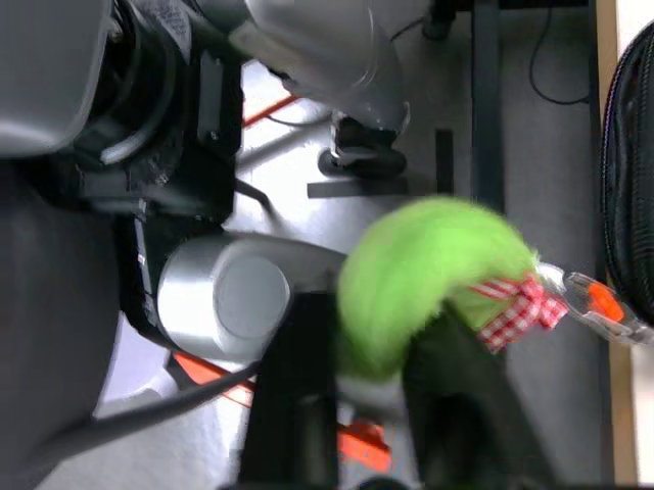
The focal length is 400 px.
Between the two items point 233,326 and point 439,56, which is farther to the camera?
point 439,56

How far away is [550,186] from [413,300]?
43.16 inches

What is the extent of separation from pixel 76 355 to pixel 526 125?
1.12m

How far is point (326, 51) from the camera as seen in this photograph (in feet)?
1.10

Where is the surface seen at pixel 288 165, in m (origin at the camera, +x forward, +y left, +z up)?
(1.142, 0.092, 0.228)

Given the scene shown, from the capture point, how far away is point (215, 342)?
21.7 centimetres

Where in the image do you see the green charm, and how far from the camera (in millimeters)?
[430, 276], 71 millimeters

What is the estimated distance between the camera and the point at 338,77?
38.2 cm

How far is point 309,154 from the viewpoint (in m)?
1.13

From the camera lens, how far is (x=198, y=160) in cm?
20.7

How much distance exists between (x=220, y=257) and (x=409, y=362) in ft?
0.52

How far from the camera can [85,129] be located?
0.486 feet

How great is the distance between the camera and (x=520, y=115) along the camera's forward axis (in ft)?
3.36

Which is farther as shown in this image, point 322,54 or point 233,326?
point 322,54

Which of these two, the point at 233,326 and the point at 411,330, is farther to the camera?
the point at 233,326

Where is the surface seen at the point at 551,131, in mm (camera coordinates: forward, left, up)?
(1006, -583, 292)

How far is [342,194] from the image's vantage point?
112.0 centimetres

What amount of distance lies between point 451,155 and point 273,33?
897 mm
